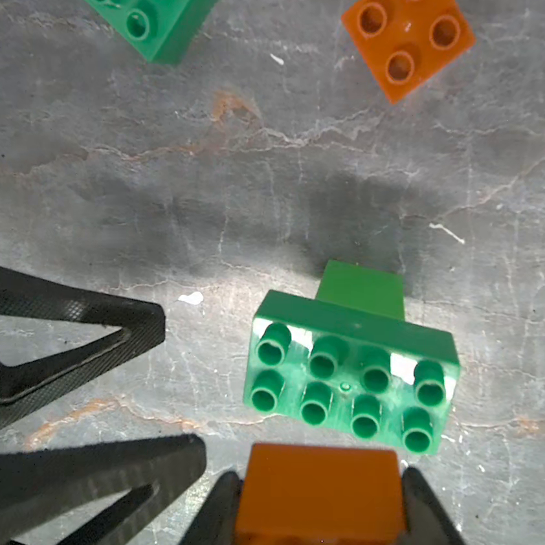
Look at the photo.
Looking at the picture, what's the actual width of the small lighter green brick at x=353, y=370? Tell me briefly.
Answer: About 2.5 inches, judging by the image.
How far is the small orange lego brick at x=408, y=28 from the small lighter green brick at x=353, y=370? Tell me briefly.
Answer: roughly 4.0 inches
The small lighter green brick at x=353, y=370 is how far from the camera? Tell me briefly.
Answer: Estimated at 5.1 inches.
